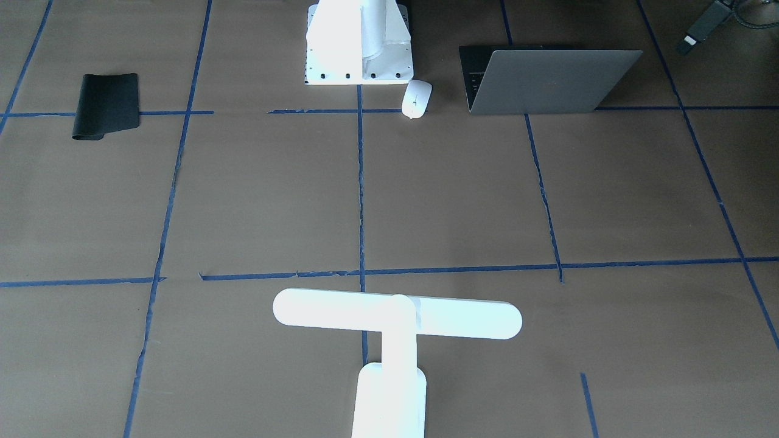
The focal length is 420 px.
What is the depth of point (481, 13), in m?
1.15
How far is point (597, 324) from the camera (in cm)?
81.3
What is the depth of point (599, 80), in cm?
89.8
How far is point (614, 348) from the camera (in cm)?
79.6
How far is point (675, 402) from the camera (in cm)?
75.9
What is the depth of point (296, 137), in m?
0.96
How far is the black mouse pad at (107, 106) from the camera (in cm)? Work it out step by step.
Endpoints: (76, 106), (138, 106)
True span ≈ 13.5 cm
Span in the image = 138 - 76 = 62 px
Depth = focal length * true span / span in the image = 420 * 13.5 / 62 = 91.5 cm
